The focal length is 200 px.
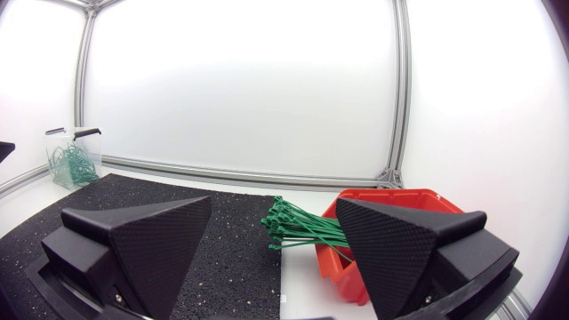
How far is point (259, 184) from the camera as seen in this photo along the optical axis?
615mm

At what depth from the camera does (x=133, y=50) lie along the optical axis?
56.9 cm

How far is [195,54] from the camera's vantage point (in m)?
0.57

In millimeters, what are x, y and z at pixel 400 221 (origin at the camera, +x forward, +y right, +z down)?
(52, 39, 22)

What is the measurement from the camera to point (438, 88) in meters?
0.39

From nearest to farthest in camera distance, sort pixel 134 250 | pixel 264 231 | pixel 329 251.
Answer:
pixel 134 250 → pixel 329 251 → pixel 264 231

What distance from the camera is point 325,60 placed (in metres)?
0.57

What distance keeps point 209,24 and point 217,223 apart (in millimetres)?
599

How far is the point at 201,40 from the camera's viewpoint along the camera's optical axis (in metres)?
0.56

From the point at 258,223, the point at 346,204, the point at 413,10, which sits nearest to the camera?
the point at 346,204

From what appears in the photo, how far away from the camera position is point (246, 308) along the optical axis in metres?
0.19

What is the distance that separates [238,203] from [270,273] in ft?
0.78

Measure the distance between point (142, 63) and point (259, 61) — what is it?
448 millimetres

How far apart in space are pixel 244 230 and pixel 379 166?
505mm

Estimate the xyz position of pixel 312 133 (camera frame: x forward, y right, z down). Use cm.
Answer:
(61.9, 11.2, -5.0)

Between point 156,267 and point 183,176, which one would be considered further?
point 183,176

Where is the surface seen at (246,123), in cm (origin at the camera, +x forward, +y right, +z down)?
(62.0, -9.2, -8.4)

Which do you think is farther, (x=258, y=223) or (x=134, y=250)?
(x=258, y=223)

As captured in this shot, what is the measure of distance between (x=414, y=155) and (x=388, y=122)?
0.15 metres

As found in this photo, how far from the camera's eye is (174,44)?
1.858 ft

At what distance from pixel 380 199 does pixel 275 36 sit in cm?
53.6

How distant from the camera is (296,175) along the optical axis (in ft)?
2.09

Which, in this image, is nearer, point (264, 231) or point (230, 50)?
point (264, 231)
